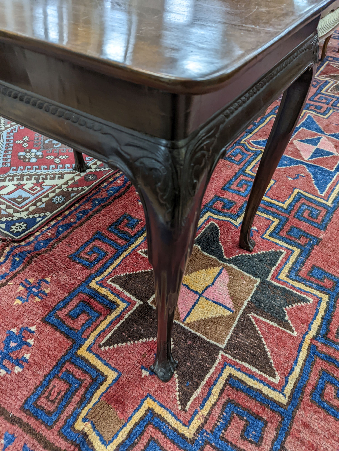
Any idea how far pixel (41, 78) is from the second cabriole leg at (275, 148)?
Looks like 643 mm.
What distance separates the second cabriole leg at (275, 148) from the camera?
1067 mm or so.
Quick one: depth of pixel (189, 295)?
Around 1126 mm.
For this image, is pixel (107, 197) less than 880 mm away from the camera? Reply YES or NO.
NO
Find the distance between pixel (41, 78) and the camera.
Its depth is about 668 mm.
